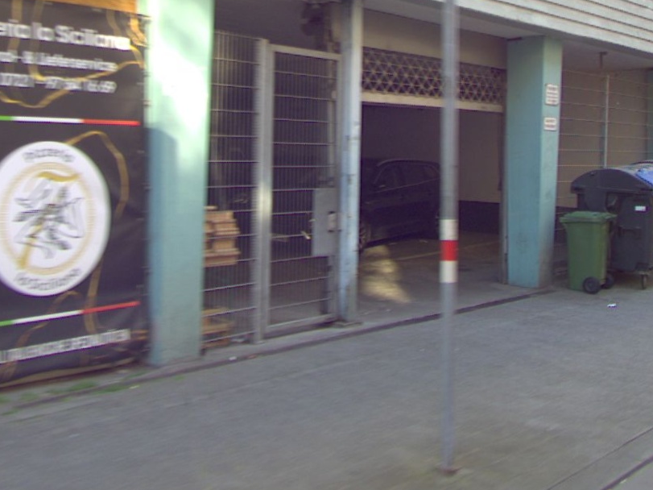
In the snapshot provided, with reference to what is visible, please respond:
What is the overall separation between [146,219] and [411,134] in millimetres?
12047

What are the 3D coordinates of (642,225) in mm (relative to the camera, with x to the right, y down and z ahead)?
(3757, -260, 10293)

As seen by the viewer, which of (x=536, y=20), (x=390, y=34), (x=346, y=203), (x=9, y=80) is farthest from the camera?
(x=536, y=20)

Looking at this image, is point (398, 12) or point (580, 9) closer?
point (398, 12)

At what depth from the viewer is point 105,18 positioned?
5.38 meters

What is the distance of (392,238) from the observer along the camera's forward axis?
14.7 m

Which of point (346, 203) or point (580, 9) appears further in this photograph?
point (580, 9)

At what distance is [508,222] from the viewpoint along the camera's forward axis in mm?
10651

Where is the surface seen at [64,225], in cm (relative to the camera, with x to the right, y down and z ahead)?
(-179, -12, 531)

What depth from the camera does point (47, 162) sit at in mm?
5152

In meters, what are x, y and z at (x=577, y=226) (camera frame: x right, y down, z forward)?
(3.00, -0.24, 10.23)

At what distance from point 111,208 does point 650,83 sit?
440 inches

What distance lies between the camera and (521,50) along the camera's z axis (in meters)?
10.2

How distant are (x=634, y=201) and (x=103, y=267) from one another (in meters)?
7.21

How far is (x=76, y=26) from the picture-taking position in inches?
203

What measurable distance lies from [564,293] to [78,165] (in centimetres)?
635

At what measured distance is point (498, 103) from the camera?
409 inches

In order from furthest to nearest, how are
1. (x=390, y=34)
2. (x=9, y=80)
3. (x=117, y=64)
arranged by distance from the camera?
1. (x=390, y=34)
2. (x=117, y=64)
3. (x=9, y=80)

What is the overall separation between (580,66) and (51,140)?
11.4m

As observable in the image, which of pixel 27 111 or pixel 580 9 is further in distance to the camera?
pixel 580 9

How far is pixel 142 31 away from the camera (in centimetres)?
565

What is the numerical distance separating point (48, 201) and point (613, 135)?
11674mm

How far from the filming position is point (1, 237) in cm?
494
